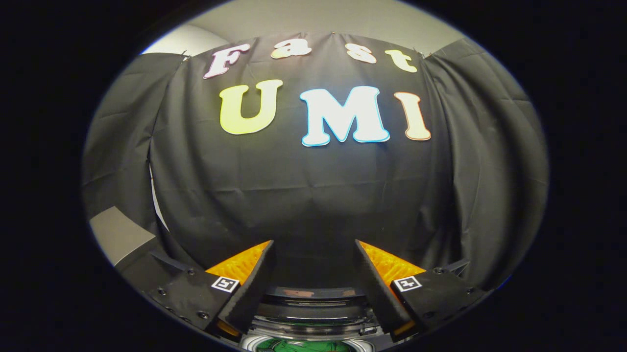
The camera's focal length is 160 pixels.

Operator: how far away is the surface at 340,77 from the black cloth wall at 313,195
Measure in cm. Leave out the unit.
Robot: 64.3
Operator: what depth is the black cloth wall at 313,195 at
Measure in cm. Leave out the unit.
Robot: 64.7
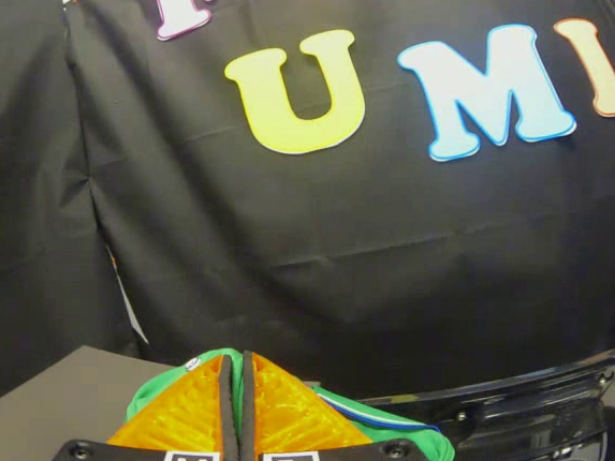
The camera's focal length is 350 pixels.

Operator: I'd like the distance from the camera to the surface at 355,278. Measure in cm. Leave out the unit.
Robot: 83.5
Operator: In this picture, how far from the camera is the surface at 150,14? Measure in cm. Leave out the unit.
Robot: 76.3
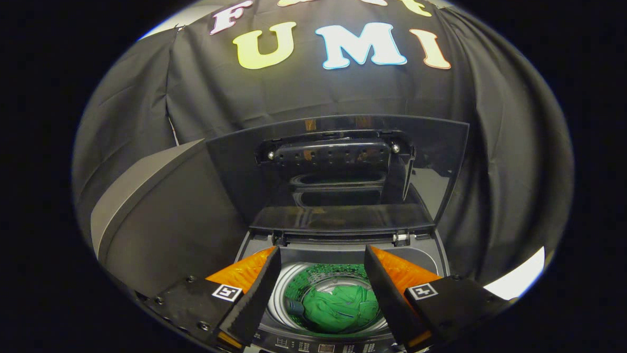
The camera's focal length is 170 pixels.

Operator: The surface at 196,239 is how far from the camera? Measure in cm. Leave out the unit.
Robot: 21.4
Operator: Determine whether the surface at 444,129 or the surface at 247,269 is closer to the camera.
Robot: surface at 247,269
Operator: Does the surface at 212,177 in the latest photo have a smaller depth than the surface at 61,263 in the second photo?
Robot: yep
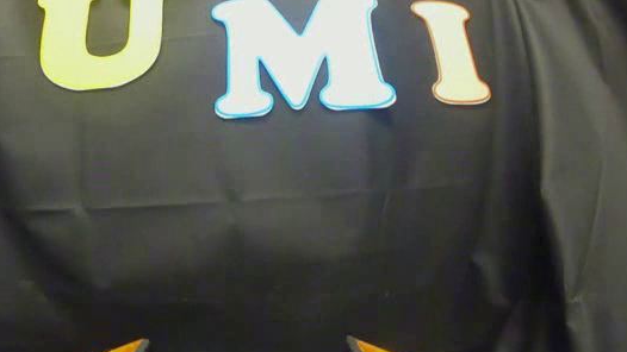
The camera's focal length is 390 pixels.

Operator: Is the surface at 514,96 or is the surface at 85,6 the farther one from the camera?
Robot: surface at 514,96
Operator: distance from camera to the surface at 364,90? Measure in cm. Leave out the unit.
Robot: 77.6
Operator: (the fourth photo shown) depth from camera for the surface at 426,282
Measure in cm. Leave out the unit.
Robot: 81.0
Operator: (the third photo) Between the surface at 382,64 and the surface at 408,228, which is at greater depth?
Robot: surface at 382,64
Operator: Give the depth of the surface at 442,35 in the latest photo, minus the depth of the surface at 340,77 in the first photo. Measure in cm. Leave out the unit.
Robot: 23.2
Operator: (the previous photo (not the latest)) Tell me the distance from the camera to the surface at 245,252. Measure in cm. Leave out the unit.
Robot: 29.2
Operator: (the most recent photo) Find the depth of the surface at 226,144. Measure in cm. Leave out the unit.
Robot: 73.6
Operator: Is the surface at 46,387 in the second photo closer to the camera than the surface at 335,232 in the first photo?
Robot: yep
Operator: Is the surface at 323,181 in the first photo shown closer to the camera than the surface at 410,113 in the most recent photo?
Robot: yep
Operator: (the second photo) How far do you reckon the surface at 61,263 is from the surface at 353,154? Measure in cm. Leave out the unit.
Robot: 78.9
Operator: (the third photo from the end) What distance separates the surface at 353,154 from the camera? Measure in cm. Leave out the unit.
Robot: 77.8
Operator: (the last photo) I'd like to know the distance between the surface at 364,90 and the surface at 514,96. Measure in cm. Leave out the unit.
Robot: 39.0
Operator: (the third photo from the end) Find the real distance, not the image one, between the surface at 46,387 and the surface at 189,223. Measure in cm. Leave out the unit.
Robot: 61.4
